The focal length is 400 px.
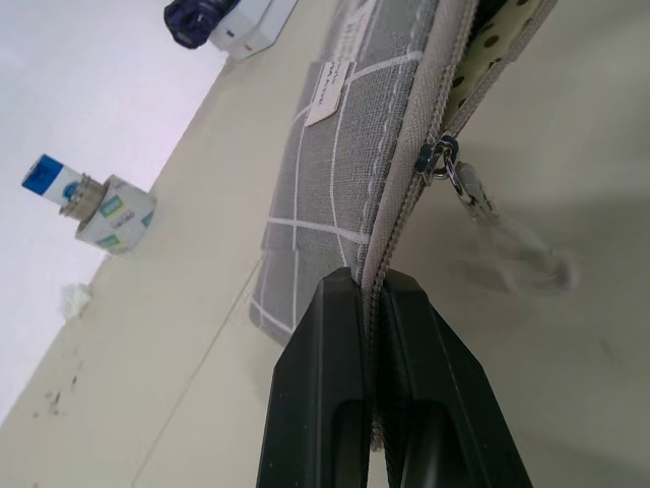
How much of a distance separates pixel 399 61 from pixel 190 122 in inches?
23.37

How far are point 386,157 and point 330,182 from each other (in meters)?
0.035

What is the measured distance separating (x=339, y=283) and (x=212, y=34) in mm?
519

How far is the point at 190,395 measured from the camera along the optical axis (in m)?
0.257

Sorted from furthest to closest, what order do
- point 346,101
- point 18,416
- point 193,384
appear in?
point 18,416, point 193,384, point 346,101

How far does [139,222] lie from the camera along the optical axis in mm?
507

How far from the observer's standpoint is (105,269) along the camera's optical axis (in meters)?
0.555

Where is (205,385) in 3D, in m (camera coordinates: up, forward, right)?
(-0.088, 0.250, -0.074)

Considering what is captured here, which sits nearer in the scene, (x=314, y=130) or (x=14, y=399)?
(x=314, y=130)

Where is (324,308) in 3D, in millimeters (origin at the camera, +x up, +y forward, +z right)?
(-11, 72, 0)

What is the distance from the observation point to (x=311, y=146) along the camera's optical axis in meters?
0.138

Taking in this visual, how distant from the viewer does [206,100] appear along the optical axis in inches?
23.99

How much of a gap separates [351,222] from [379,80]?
0.112ft

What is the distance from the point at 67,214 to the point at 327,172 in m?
0.472

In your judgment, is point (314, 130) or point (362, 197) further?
point (314, 130)

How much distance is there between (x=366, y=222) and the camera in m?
0.088

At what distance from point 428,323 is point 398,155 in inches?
1.32

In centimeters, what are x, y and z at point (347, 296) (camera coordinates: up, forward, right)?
(-1.0, 7.5, 0.4)

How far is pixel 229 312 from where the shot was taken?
10.65 inches

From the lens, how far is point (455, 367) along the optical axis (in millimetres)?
65

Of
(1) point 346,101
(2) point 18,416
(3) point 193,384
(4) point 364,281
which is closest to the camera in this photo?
(4) point 364,281

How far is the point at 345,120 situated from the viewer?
113 millimetres

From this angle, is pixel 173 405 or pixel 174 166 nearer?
pixel 173 405
